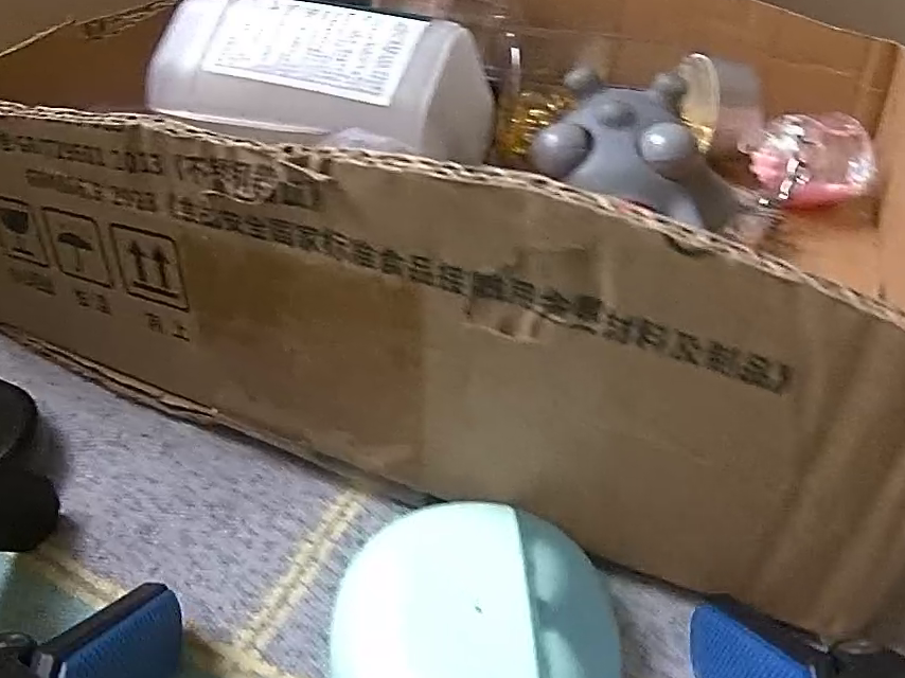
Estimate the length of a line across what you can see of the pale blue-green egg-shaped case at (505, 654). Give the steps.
Physical size ≈ 5.0 cm
Endpoints: (329, 654), (621, 654)
Size in the image = 621 - 329 = 292 px
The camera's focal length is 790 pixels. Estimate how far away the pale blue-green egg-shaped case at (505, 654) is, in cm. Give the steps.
Depth = focal length × physical size / size in the image = 790 × 5.0 / 292 = 13.5 cm
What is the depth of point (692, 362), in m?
0.115
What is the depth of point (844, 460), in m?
0.112
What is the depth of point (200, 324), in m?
0.163
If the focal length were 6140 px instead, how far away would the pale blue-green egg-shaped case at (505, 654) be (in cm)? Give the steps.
Depth = focal length × physical size / size in the image = 6140 × 5.0 / 292 = 105.1 cm
